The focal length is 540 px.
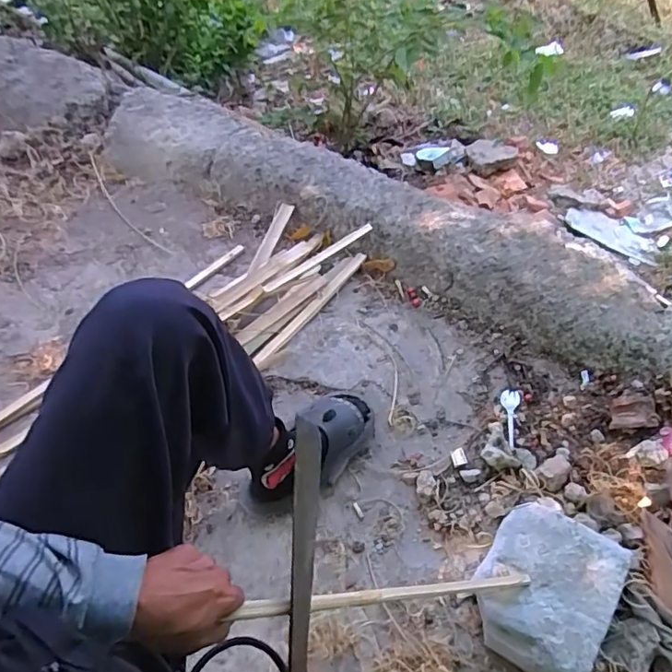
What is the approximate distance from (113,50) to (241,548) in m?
2.17

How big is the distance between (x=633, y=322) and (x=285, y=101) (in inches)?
76.52

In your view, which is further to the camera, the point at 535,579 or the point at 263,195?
the point at 263,195

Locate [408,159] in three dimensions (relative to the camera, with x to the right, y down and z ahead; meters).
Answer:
(0.304, -0.713, 2.250)

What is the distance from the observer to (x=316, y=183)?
1.38 m

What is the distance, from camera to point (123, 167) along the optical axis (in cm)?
153.3

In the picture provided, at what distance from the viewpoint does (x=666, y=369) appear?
1.05 meters

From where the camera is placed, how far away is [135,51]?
230.2 cm

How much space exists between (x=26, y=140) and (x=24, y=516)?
1357 millimetres

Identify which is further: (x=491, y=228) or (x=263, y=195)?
(x=263, y=195)

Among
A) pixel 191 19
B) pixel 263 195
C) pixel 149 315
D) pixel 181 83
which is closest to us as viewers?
pixel 149 315

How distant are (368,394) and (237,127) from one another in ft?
2.73

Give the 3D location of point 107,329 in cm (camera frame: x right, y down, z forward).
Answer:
(-20.5, -0.4, 51.4)

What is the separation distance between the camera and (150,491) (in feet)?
1.64

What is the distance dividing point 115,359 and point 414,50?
1410 mm

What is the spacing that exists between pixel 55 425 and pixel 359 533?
584 millimetres

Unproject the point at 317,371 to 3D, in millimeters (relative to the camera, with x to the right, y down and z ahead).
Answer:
(-35, 77, 1122)

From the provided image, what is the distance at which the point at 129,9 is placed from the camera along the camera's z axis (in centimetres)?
243.9

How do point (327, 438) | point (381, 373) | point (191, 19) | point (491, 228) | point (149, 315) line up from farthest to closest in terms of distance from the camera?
point (191, 19), point (491, 228), point (381, 373), point (327, 438), point (149, 315)

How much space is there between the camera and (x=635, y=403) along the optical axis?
1.02 meters

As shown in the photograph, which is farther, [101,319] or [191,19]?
[191,19]

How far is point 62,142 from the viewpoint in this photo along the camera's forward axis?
1.56m

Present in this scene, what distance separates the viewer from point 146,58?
7.496ft
